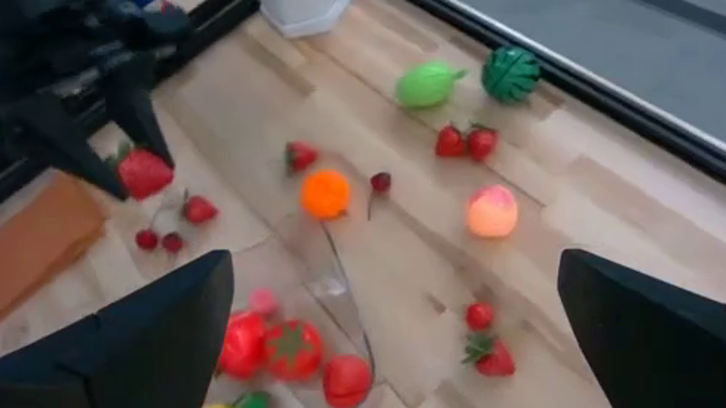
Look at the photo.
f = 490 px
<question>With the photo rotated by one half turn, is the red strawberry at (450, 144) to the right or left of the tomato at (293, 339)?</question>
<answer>left</answer>
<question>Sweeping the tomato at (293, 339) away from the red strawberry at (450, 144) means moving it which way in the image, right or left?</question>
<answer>left</answer>
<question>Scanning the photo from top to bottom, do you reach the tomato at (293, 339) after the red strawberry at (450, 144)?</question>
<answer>yes</answer>
